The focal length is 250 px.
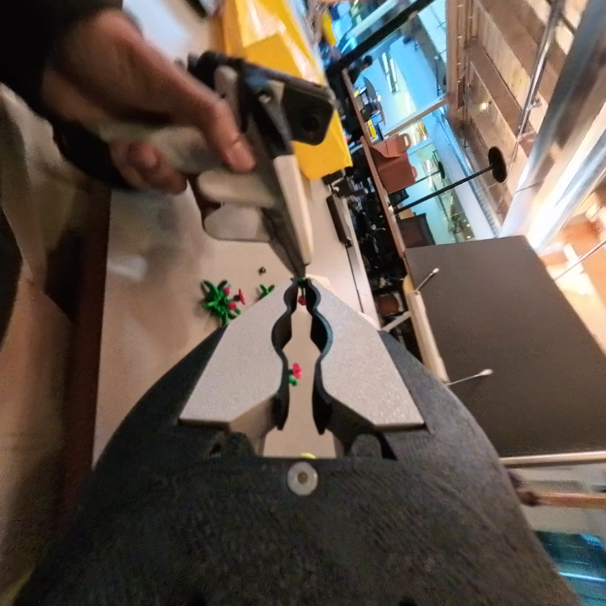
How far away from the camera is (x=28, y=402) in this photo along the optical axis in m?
0.131

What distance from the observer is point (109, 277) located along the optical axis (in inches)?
6.18

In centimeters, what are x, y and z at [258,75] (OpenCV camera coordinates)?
(-2.8, -14.3, 16.0)

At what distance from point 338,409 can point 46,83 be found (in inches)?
8.29

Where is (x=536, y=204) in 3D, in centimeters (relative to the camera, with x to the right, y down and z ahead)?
(373.6, -158.2, 406.4)

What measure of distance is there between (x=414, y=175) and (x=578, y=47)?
1.484 meters

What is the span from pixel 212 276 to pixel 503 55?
7372 mm

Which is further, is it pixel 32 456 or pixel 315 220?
pixel 315 220

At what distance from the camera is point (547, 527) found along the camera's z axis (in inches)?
164.06

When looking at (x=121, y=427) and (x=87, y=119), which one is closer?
(x=121, y=427)

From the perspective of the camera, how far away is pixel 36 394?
0.443 feet

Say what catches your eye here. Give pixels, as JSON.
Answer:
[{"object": "yellow bin", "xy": [285, 66]}]

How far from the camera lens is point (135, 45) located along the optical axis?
130 millimetres

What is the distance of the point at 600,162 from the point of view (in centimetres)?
257.8

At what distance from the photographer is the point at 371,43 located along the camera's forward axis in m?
1.316

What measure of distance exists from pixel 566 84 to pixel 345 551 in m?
3.884

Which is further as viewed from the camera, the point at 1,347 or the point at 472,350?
the point at 472,350

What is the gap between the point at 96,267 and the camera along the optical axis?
16.2 cm
